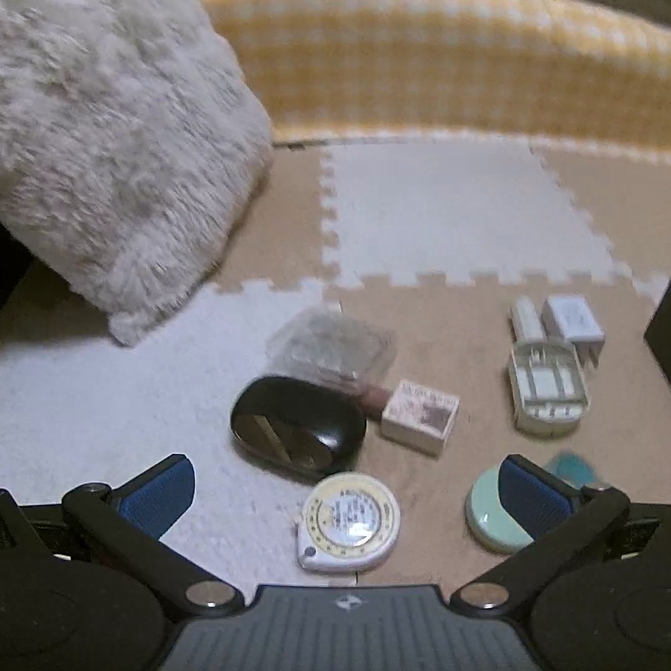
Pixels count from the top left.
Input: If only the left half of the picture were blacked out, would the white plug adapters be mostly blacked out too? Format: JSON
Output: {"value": "no"}
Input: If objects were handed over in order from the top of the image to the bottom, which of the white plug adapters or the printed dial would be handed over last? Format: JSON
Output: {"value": "the printed dial"}
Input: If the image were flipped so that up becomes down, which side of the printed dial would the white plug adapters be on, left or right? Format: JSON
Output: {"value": "right"}
